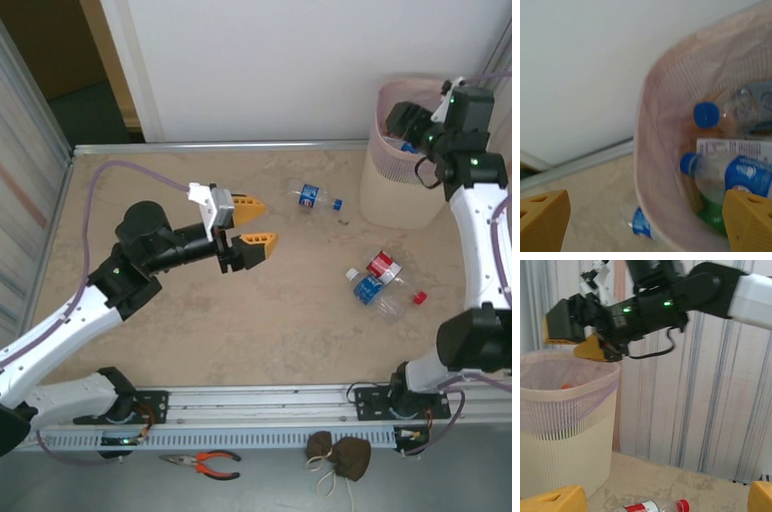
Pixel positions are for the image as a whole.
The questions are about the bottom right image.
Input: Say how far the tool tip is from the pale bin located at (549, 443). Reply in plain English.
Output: Measured from the fingertips, the pale bin located at (549, 443) is 427 millimetres away.
